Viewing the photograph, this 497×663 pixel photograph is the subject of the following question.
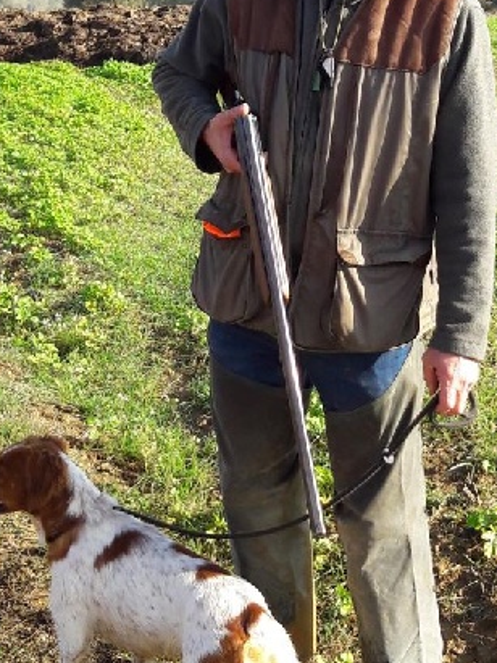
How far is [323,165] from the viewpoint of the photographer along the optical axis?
294cm

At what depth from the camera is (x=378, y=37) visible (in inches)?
112

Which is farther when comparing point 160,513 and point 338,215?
point 160,513

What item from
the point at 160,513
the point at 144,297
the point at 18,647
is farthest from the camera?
the point at 144,297

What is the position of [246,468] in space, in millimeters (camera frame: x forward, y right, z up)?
(3577, -8, -478)

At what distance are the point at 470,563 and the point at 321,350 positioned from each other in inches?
85.1

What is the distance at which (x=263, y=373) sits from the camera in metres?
3.38

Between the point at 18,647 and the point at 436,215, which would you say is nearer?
the point at 436,215

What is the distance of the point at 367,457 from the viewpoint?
3300 mm

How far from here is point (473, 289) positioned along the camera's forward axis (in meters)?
3.04

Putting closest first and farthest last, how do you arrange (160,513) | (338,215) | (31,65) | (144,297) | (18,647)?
(338,215) → (18,647) → (160,513) → (144,297) → (31,65)

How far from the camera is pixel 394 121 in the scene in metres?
2.89

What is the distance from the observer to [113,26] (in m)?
20.8

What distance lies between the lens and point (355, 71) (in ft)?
9.38

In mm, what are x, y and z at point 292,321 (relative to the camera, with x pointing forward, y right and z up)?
(3103, 136, 30)

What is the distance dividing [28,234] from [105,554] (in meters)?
5.85

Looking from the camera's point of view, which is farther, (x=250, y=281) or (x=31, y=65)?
(x=31, y=65)

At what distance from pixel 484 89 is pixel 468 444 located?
330 cm

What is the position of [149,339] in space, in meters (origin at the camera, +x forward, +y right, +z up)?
(7.22, -0.70, -0.06)

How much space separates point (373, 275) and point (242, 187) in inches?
18.5

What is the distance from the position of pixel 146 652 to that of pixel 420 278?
160cm

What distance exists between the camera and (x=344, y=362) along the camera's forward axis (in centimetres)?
319

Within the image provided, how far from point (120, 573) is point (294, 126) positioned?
1613mm
